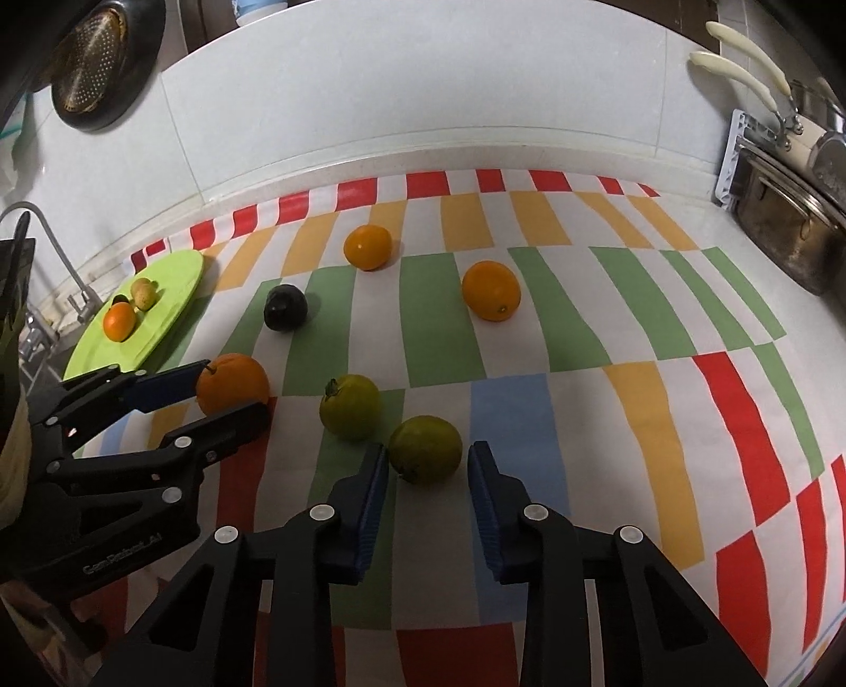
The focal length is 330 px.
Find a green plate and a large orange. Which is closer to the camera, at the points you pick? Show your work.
Green plate: at (177, 272), depth ≈ 25.5 cm
Large orange: at (489, 285), depth ≈ 16.5 cm
Comparison: 16.5 < 25.5
Answer: large orange
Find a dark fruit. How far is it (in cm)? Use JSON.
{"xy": [286, 308], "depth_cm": 17.9}
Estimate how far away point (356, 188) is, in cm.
30.4
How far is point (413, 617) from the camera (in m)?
0.093
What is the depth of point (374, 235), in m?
0.207
